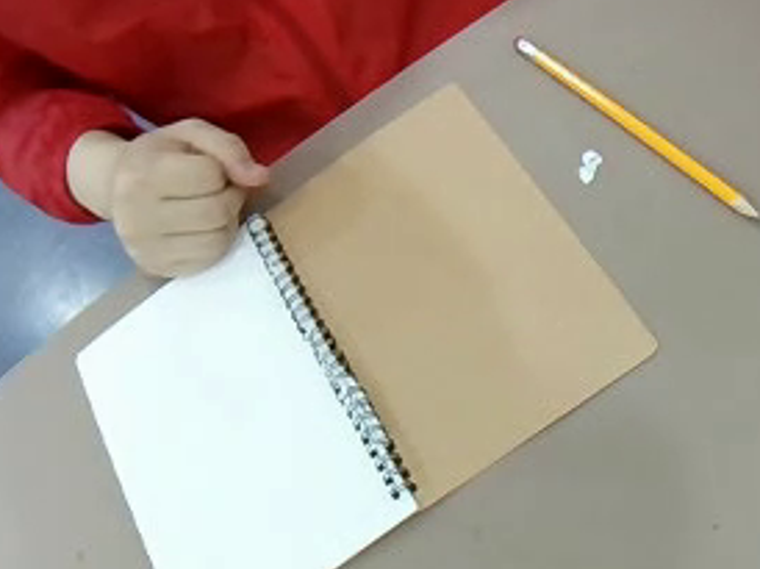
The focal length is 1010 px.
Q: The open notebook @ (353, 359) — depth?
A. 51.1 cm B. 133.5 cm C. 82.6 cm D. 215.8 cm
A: A
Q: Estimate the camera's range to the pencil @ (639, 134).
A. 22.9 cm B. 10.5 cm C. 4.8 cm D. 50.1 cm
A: D
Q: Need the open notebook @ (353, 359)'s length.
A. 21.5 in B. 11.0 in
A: B
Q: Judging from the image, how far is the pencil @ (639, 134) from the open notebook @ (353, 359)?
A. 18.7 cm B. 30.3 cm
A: A
